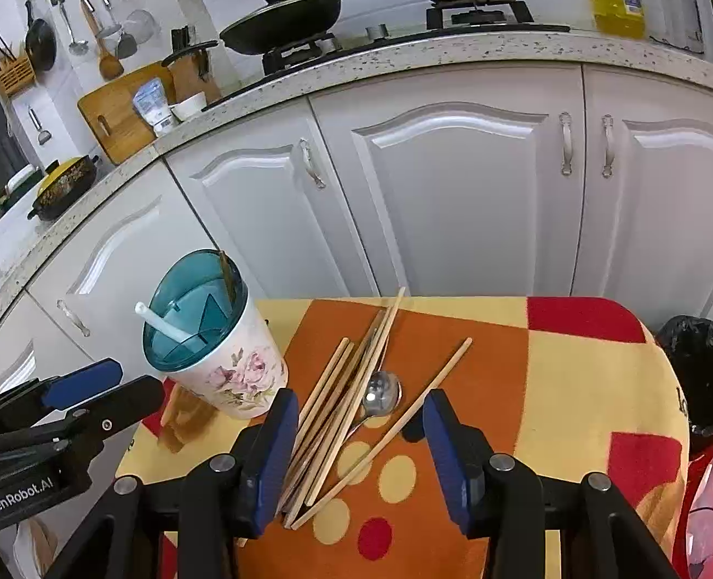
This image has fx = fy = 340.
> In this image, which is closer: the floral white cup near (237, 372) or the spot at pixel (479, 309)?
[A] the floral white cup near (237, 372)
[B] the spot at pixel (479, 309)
[A]
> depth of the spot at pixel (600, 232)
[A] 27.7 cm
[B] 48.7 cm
[B]
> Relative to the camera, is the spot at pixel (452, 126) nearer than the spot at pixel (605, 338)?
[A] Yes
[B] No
[B]
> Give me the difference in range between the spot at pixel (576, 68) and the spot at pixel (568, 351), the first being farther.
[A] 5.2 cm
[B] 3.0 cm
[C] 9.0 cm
[A]
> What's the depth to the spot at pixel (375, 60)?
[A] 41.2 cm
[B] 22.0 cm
[A]
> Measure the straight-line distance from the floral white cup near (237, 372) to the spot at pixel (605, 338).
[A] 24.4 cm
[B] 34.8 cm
[B]
